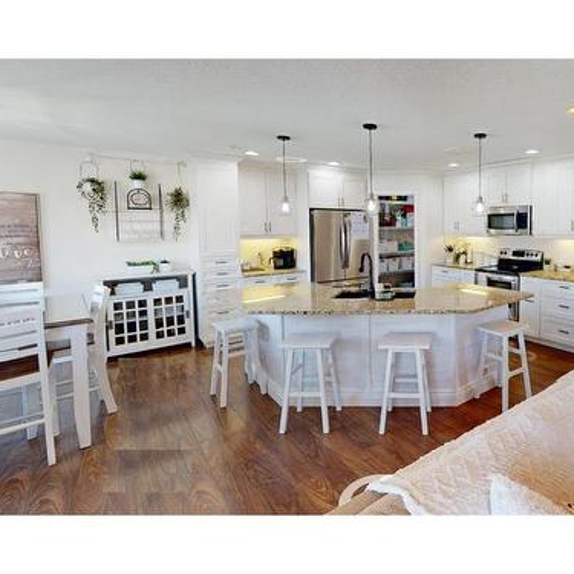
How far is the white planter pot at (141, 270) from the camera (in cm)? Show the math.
Endpoints: (126, 271), (153, 270)
Real size ≈ 31.6 cm
Apparent size = √((153 − 126)² + (271 − 270)²) = 27 px
Focal length ≈ 430 px
Distance = focal length × real size / apparent size = 430 × 31.6 / 27 = 503.3 cm
